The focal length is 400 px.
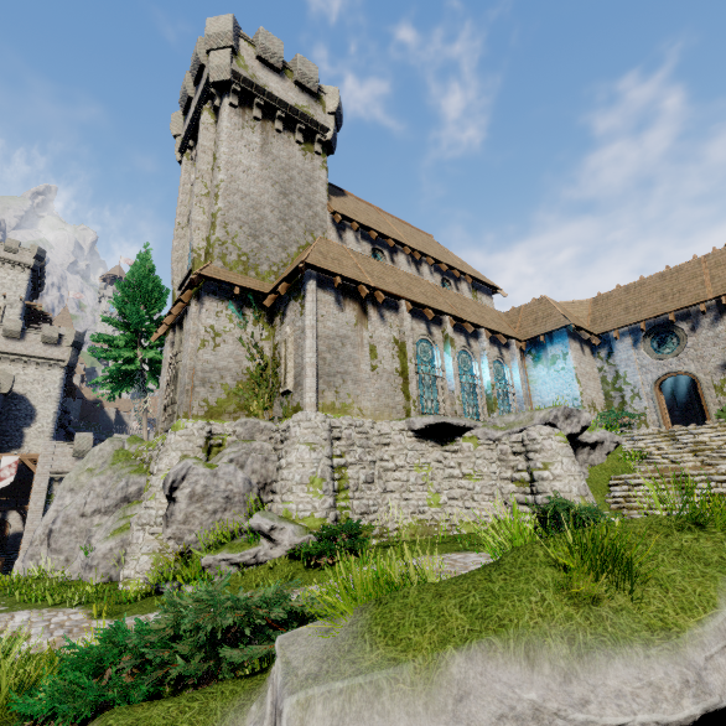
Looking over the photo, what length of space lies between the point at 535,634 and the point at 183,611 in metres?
3.99

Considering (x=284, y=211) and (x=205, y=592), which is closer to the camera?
(x=205, y=592)

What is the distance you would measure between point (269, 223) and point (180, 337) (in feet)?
22.4

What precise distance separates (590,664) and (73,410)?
8490 centimetres

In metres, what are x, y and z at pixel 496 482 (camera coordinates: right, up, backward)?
(4.81, -4.33, -14.18)

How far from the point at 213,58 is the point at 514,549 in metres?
24.3

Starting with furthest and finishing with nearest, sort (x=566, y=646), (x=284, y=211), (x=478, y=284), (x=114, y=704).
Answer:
(x=478, y=284) → (x=284, y=211) → (x=114, y=704) → (x=566, y=646)

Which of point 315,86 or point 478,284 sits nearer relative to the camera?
point 315,86

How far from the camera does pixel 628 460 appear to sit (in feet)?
52.9

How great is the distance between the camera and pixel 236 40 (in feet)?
65.4

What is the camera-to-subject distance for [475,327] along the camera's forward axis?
21756 millimetres

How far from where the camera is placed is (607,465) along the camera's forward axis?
53.3ft

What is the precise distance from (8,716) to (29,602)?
7.63m

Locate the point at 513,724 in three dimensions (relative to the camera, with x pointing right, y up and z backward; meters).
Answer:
(1.12, -2.70, -2.89)

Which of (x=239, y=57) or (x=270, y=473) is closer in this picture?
(x=270, y=473)

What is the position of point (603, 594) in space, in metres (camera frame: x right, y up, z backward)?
(2.15, -2.06, -3.47)

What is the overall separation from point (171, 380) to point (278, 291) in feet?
21.6

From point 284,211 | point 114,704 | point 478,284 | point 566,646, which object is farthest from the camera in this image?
point 478,284

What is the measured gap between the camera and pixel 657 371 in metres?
21.1

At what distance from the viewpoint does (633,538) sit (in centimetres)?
419

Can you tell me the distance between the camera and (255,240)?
18.3 meters

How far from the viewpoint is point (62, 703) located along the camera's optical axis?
442 centimetres

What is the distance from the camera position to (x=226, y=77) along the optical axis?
19288 millimetres
